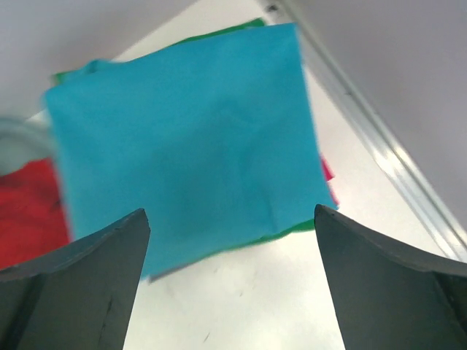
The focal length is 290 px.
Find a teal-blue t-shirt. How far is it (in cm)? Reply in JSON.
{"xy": [183, 138], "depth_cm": 25.5}
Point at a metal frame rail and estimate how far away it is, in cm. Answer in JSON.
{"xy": [379, 146], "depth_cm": 35.2}
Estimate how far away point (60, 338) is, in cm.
7.4
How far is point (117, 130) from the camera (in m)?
0.254
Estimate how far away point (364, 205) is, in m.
0.345
